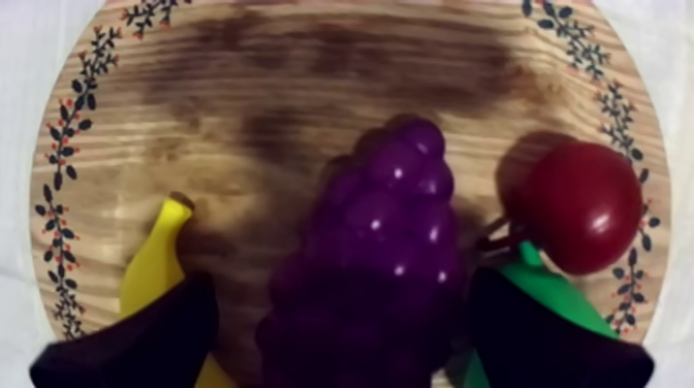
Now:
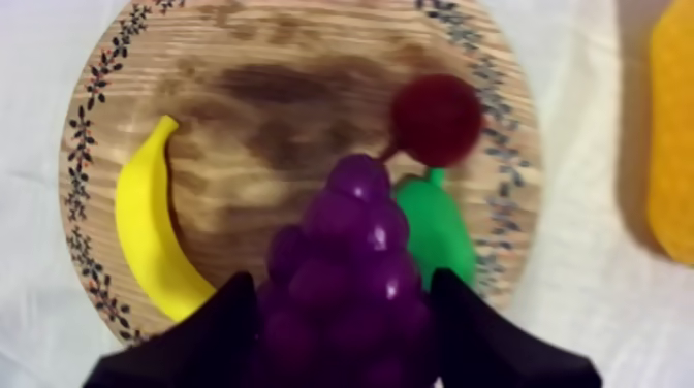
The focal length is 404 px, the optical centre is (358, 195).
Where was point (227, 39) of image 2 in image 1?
[244, 70]
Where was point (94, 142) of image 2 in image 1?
[74, 237]
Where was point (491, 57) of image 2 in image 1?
[619, 85]
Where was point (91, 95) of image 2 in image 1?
[56, 168]
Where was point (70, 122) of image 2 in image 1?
[36, 208]
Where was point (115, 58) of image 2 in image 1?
[79, 111]
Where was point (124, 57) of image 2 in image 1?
[92, 109]
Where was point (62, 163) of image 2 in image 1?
[38, 264]
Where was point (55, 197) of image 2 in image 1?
[39, 300]
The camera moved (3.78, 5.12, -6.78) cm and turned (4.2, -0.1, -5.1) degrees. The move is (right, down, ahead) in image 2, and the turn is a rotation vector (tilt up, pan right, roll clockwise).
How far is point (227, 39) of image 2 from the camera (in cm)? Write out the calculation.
In image 1: (244, 70)
Lens distortion: too large to triangulate
Depth ≈ 21.4 cm
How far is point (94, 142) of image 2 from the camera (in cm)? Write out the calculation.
In image 1: (74, 237)
Lens distortion: too large to triangulate
Depth ≈ 21.6 cm
